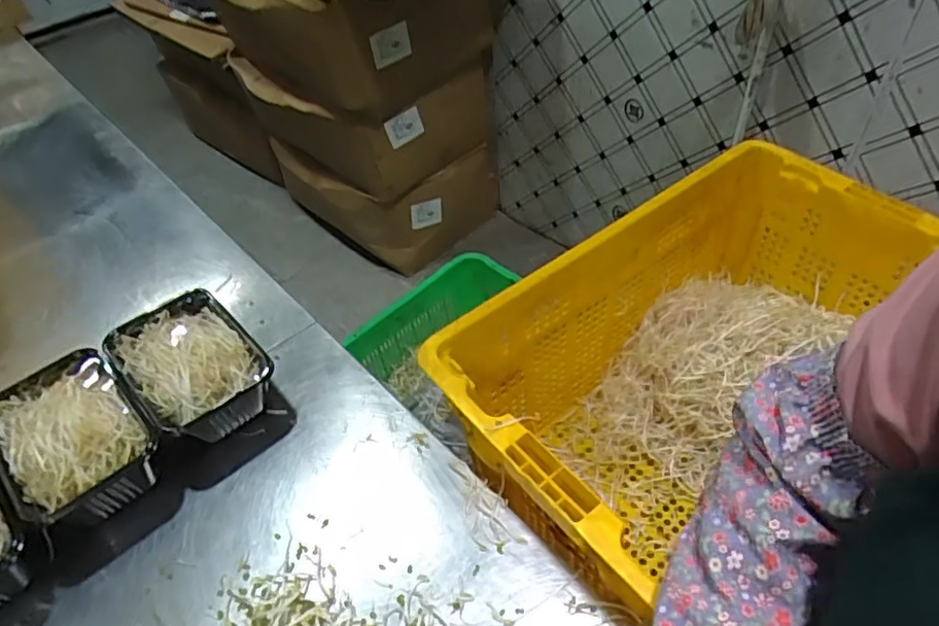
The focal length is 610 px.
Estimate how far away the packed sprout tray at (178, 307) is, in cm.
67.0
